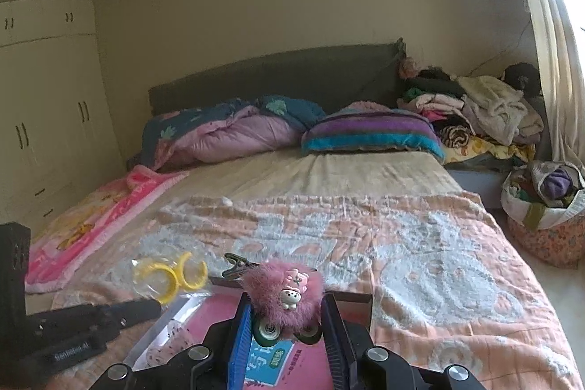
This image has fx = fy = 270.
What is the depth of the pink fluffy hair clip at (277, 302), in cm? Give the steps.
Physical size ≈ 3.0 cm
Edges: (252, 304), (321, 299)
Apparent size = sqrt((321 - 252)^2 + (304 - 299)^2) = 69 px
Distance from the camera = focal length * physical size / apparent size = 270 * 3.0 / 69 = 11.7 cm
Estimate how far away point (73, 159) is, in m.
1.941
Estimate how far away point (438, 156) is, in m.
1.043
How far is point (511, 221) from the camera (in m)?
1.064
